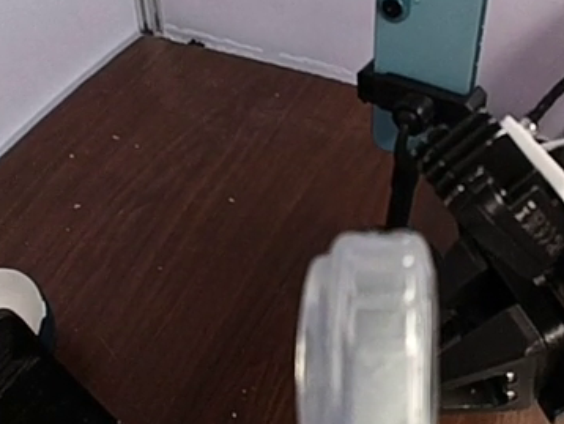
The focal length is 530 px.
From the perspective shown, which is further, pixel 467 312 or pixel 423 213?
pixel 423 213

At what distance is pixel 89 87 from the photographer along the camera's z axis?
2.319 feet

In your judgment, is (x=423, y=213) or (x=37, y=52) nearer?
(x=423, y=213)

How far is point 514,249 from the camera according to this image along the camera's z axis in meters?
0.134

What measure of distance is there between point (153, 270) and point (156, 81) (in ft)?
1.043

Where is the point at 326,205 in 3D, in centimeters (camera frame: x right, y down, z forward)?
(4.6, -0.6, 54.1)

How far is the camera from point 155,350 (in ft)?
1.437

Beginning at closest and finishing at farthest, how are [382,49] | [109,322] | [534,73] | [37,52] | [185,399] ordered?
[382,49], [185,399], [109,322], [534,73], [37,52]

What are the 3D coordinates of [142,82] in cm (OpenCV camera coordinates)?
(-19.6, -17.6, 70.6)

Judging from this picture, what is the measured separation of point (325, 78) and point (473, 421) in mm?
479

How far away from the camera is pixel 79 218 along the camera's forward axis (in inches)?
21.40

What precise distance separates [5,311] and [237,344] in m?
0.249

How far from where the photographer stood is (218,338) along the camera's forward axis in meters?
0.445

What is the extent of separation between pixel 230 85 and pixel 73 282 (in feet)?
1.105

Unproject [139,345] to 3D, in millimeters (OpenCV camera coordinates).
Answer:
(-126, 114, 441)

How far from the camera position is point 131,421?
0.395m

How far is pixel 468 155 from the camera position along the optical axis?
0.129 meters

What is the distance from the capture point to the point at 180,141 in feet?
2.032

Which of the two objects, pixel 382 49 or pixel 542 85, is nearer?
pixel 382 49

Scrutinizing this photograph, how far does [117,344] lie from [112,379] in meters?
0.033

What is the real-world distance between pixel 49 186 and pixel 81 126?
10.5 centimetres

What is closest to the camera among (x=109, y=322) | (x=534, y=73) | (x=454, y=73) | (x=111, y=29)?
(x=454, y=73)

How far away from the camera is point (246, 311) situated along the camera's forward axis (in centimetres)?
46.1
